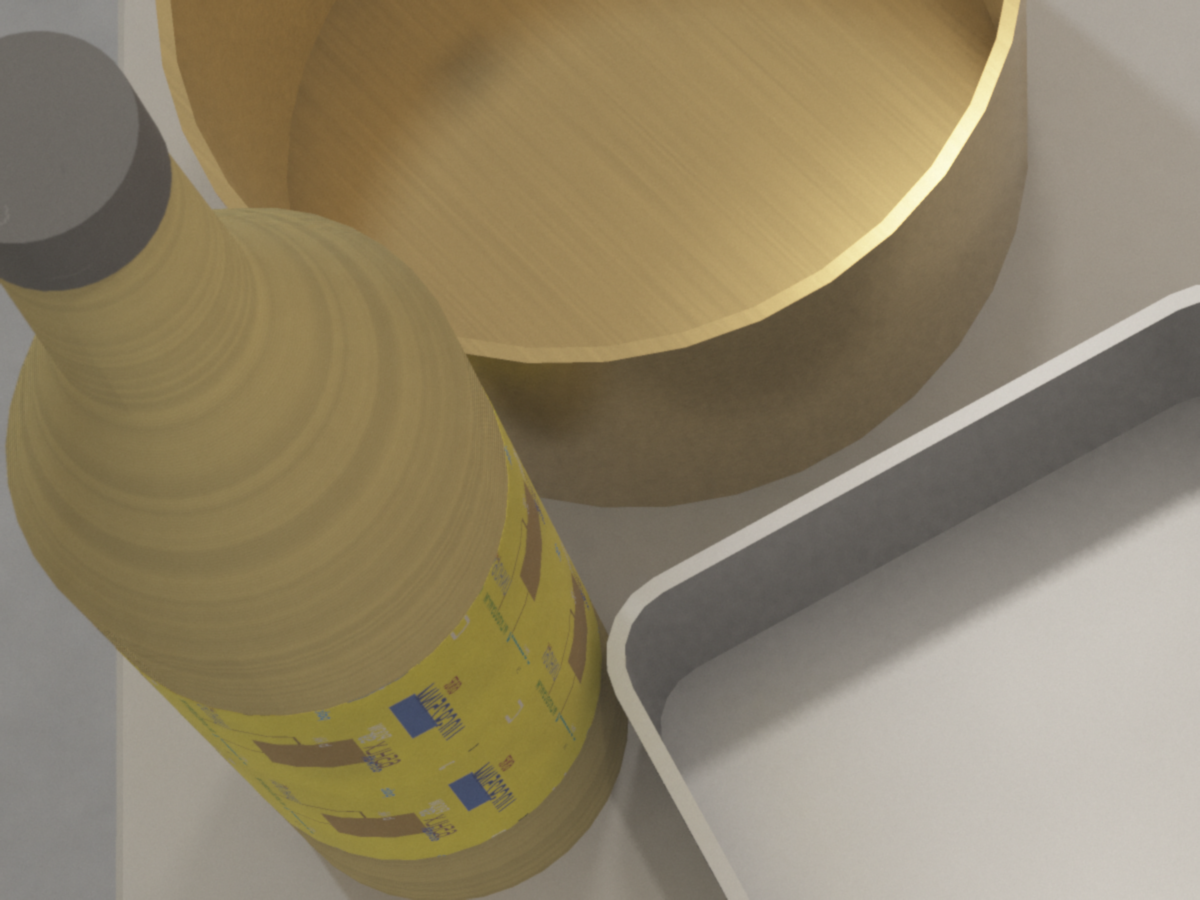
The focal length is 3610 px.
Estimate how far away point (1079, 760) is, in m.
0.724
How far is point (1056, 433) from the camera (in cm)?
72.4
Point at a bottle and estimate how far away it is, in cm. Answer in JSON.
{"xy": [291, 502], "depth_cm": 54.2}
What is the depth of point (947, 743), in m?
0.729
